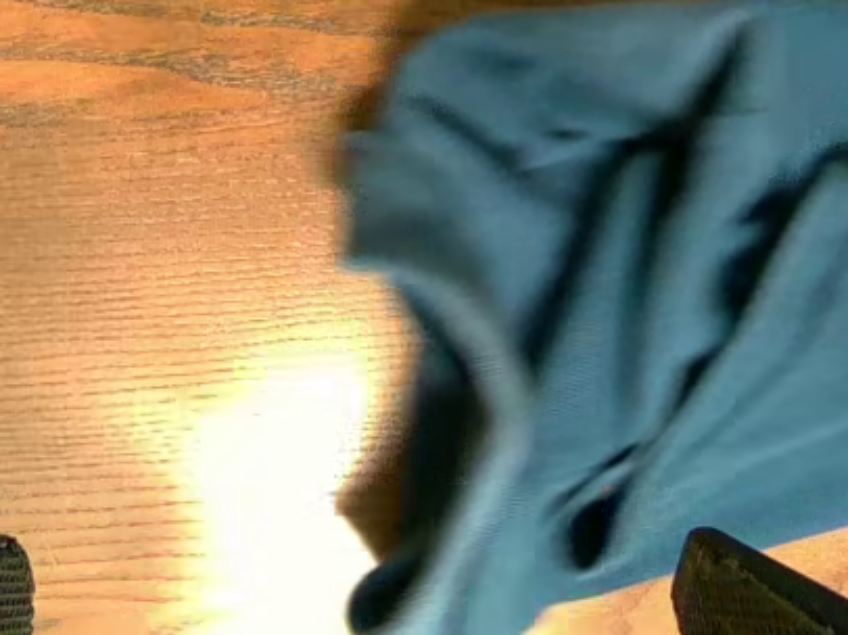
Query: How far is the garment located at [648, 283] in front of your fingers, counting only the direction they point? Reply in plain English.
Result: Approx. 15.9 cm.
Query: The garment located at [648, 283], left of the hand or right of it? Reply in plain English.
Result: Hmm, right.
